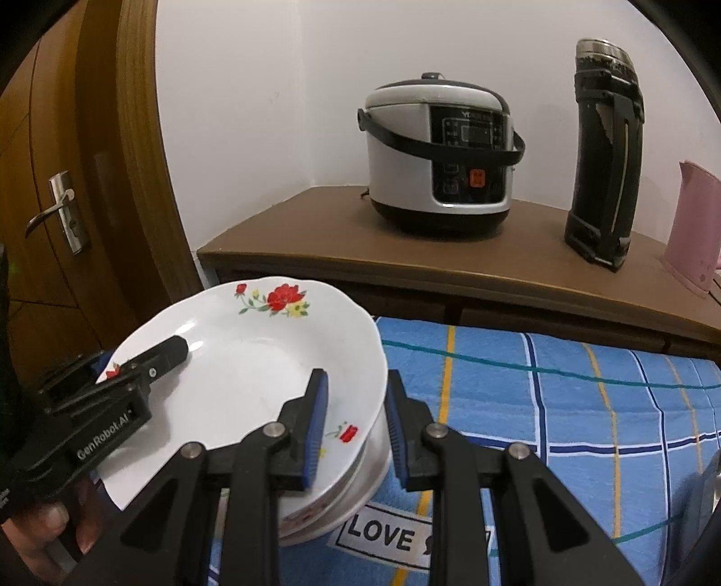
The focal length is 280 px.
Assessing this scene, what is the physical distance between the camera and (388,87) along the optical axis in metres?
0.25

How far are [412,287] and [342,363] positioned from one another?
0.574 ft

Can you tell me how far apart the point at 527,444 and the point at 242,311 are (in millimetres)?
224

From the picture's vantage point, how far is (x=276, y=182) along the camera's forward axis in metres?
0.53

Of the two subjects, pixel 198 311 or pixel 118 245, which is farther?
pixel 118 245

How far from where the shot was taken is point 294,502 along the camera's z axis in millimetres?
65

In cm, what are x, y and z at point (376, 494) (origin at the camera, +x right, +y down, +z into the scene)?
(1.5, 11.4, 14.1)

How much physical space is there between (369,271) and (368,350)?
0.18 meters

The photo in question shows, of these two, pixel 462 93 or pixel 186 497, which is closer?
pixel 186 497

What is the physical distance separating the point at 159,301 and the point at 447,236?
1.425 ft

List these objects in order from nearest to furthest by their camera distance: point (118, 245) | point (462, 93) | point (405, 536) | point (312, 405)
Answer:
point (312, 405), point (405, 536), point (462, 93), point (118, 245)

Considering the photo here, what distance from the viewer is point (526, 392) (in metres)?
0.19

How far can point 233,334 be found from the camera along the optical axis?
0.17 m

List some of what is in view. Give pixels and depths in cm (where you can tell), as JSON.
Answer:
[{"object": "pink kettle", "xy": [694, 226]}, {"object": "brown cabinet", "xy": [316, 235], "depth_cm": 37.1}, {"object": "black flask", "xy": [604, 153]}, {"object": "metal handle", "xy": [55, 209]}, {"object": "white rice cooker", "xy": [440, 158], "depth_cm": 25.9}, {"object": "blue checked cloth", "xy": [563, 406], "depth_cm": 16.6}]

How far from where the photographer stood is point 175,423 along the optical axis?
0.409 ft

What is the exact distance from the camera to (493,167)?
263mm

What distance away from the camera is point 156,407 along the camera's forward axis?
0.13m

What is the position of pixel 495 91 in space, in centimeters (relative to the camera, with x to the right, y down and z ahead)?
(30.8, -46.6, 39.3)
